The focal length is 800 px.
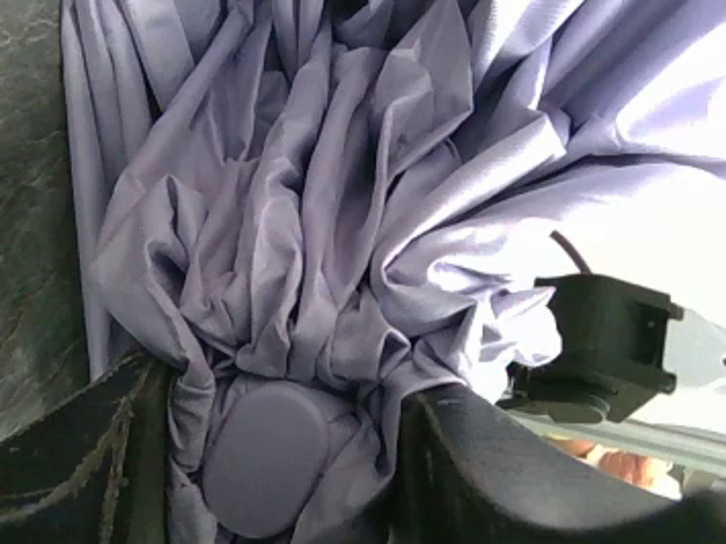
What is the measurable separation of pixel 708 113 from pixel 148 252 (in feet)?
0.283

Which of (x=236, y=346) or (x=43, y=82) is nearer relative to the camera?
(x=236, y=346)

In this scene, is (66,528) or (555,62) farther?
(555,62)

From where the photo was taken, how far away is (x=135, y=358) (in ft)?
0.387

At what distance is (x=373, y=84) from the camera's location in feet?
0.419

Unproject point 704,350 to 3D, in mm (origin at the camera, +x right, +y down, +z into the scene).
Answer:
(205, 47, 504)

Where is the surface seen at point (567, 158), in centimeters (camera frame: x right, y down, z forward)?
(3.1, -1.8, 12.5)

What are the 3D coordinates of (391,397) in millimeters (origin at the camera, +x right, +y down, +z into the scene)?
(4, 17, 111)

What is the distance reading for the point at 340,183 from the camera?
11.8cm

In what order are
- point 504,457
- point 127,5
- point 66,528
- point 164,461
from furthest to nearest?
point 127,5
point 164,461
point 504,457
point 66,528

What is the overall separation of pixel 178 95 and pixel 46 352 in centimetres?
6.4

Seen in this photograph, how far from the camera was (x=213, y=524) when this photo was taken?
0.120 m

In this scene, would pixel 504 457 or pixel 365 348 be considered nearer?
pixel 504 457

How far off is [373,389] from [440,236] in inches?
0.95

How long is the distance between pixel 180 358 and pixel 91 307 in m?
0.042

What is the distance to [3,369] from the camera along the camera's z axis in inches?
5.78

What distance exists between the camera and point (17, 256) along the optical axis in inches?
5.67

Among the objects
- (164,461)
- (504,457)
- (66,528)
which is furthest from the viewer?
(164,461)

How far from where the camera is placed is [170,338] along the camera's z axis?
0.379 feet

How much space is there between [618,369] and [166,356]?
41.7cm

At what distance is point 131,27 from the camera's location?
0.138m

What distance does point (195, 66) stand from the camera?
0.134m
